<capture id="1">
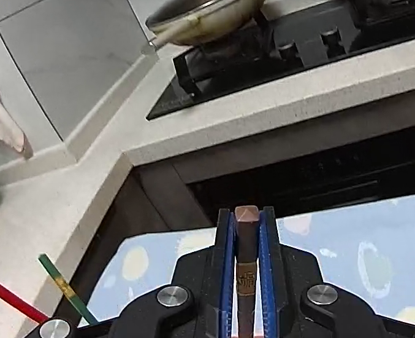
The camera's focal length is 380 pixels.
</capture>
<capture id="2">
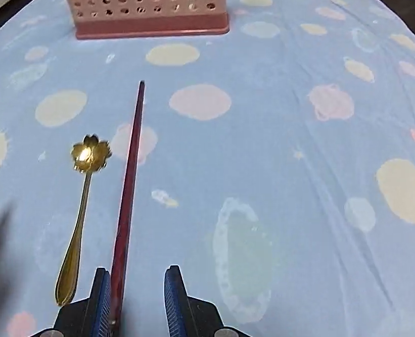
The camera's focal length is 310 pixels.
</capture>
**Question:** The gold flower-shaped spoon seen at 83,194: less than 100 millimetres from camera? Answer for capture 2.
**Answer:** Nope

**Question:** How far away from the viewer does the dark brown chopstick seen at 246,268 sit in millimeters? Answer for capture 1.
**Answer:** 114 millimetres

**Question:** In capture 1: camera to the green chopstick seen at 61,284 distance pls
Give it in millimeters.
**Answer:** 266 millimetres

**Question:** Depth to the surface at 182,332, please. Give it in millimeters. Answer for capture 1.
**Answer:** 76 millimetres

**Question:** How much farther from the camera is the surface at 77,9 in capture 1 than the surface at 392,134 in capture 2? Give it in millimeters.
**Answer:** 684 millimetres

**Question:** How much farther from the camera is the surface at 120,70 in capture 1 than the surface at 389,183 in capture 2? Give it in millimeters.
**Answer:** 857 millimetres

